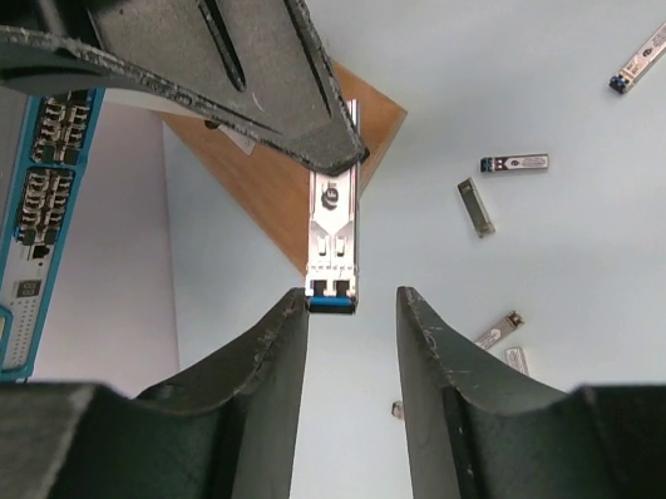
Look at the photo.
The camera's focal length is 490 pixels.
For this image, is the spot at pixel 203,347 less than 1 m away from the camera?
Yes.
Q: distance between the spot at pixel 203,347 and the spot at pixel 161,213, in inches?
8.6 in
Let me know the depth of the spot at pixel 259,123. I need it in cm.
The depth is 14.4 cm.
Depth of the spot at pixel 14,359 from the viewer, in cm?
Approximately 42.2 cm.
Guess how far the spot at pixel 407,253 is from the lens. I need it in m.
The camera is 0.498 m from the spot at pixel 407,253.
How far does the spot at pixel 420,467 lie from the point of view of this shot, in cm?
Maybe 10.1 cm.
